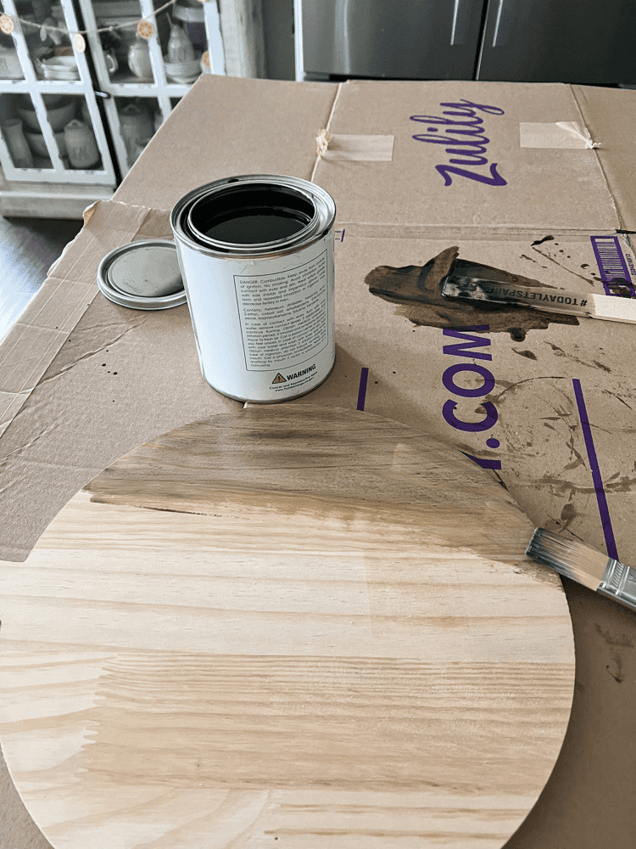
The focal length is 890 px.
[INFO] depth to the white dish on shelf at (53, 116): 183.4 centimetres
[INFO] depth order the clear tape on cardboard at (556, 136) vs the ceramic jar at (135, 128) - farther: The ceramic jar
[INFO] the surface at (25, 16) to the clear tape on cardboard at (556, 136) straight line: 116.8 centimetres
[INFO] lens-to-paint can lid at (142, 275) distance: 79.4 centimetres
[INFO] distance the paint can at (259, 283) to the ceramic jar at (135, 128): 138.7 centimetres
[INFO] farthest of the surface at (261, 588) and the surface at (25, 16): The surface at (25, 16)
